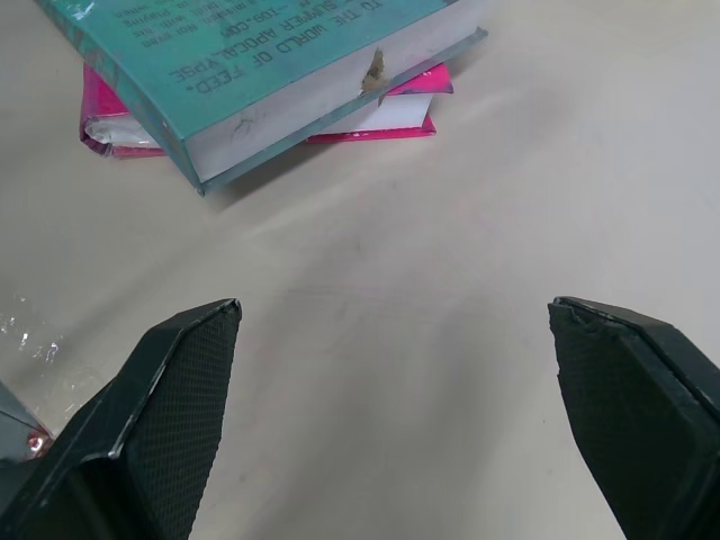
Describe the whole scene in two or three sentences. Two thick books are stacked at the top left of a pale, smooth surface, a teal one lying on top of a bright pink one. Two dark gripper fingers reach in from the lower left and lower right, with nothing held between them. Some clear, shiny plastic lies near the left edge.
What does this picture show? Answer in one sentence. It shows an open gripper with dark fingers over a pale surface where a teal book rests on a pink one.
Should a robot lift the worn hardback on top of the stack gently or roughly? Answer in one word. Gently
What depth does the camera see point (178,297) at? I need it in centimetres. ~16.3 centimetres
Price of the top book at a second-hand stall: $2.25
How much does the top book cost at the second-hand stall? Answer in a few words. It costs $2.25
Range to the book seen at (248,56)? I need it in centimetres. ~16.3 centimetres
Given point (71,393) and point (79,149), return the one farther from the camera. point (79,149)
